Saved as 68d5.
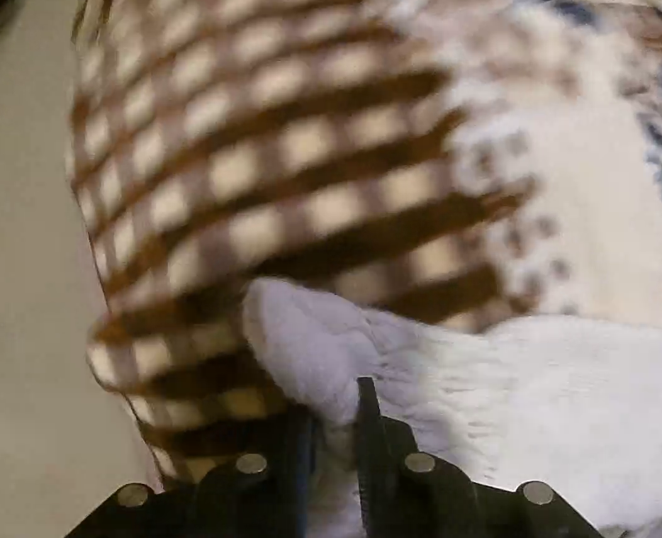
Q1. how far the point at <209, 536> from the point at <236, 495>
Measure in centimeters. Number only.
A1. 1.2

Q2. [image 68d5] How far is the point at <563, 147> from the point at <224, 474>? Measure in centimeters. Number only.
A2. 16.8

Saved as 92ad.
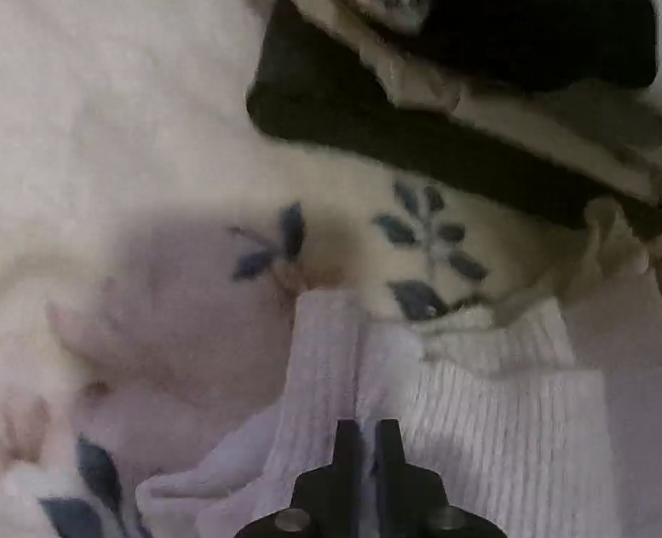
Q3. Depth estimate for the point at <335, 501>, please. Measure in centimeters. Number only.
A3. 8.1

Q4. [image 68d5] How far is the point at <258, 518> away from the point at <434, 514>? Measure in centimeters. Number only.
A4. 3.4

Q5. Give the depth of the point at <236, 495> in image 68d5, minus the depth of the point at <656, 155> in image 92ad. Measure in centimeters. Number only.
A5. -11.0

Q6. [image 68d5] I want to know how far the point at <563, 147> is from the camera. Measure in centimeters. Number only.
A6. 13.6

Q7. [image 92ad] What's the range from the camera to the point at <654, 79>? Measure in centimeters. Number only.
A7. 13.4

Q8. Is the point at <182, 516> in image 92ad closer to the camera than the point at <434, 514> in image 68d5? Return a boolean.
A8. false

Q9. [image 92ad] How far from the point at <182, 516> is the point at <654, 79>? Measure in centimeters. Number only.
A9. 22.5

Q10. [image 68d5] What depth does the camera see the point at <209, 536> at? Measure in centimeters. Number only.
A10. 5.1

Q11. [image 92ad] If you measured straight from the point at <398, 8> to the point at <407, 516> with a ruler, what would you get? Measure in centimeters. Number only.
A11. 16.6

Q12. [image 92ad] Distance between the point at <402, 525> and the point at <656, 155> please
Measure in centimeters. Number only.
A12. 21.1

